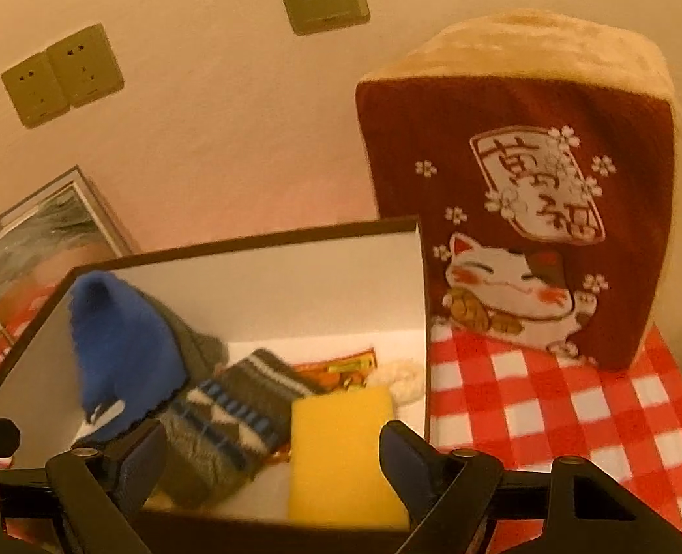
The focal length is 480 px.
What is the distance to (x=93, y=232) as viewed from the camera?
56.5 centimetres

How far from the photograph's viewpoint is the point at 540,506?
0.086 meters

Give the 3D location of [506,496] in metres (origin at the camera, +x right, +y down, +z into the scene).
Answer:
(0.034, 0.043, 0.087)

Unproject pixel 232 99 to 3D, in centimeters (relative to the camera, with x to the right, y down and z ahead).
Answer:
(-12.0, -20.7, 52.8)

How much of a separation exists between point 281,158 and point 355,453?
386mm

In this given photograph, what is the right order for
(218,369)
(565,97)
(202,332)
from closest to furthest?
1. (565,97)
2. (218,369)
3. (202,332)

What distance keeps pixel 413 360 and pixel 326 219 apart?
266 millimetres

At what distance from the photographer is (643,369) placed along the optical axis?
340 mm

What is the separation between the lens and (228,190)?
0.597 metres

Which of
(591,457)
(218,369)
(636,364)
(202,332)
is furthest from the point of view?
(202,332)

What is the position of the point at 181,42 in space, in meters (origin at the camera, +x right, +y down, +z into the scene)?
(-0.171, -0.270, 0.486)

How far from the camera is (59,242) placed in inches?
21.04

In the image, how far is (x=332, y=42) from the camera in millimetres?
488

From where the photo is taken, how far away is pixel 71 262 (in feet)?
1.792

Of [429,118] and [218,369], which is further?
[218,369]

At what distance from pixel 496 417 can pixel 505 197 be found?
160 millimetres

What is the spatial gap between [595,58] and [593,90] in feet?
0.148

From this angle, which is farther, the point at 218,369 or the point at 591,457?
the point at 218,369

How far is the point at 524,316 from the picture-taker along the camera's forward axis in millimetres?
368

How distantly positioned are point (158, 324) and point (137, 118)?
291mm

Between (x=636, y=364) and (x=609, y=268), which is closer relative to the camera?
(x=609, y=268)

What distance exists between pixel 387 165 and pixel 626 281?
19.5 centimetres

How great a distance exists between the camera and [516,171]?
30.5cm
